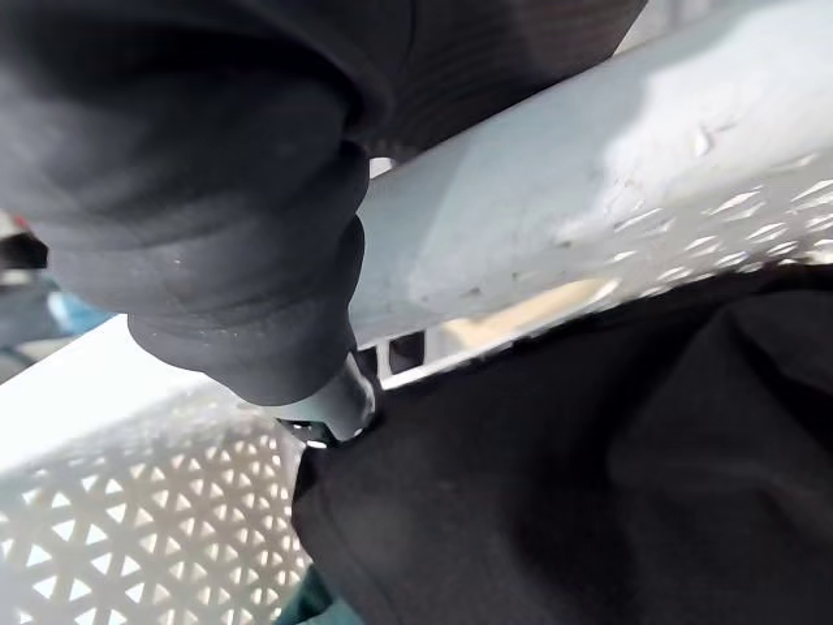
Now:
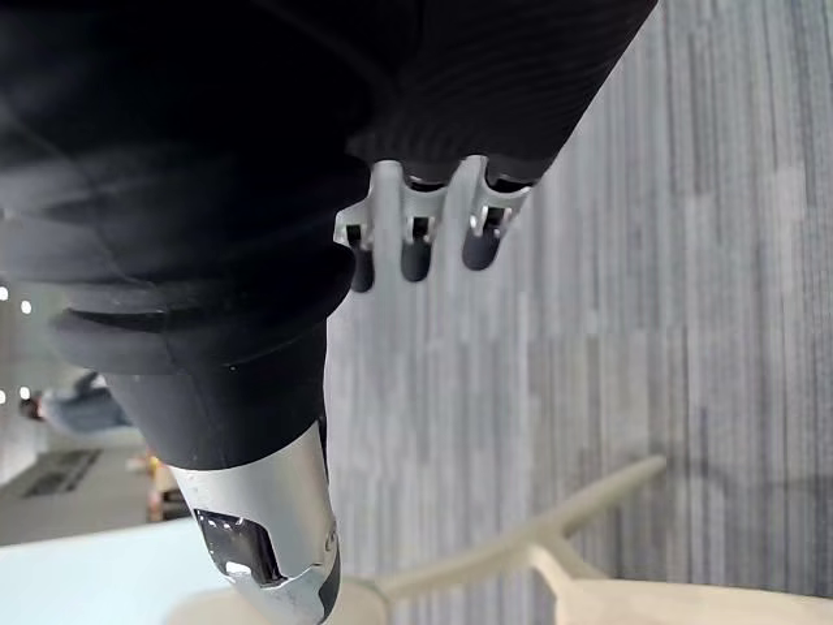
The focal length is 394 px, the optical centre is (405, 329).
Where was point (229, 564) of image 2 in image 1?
on the gripper
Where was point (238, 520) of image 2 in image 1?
on the gripper
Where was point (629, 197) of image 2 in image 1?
out of view
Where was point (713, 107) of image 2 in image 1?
out of view
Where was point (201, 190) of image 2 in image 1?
on the gripper
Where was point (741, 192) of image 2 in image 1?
out of view
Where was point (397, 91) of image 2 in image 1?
on the gripper
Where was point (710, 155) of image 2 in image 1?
out of view
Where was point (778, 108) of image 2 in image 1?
out of view
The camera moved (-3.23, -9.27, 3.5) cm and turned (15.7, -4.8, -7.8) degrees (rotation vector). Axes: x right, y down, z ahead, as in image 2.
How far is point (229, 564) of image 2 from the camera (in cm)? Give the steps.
Match in image 1: it moves with the camera, so can't triangulate
Estimated depth ≈ 8.5 cm
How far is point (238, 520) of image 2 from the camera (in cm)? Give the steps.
Match in image 1: it moves with the camera, so can't triangulate
Estimated depth ≈ 7.8 cm
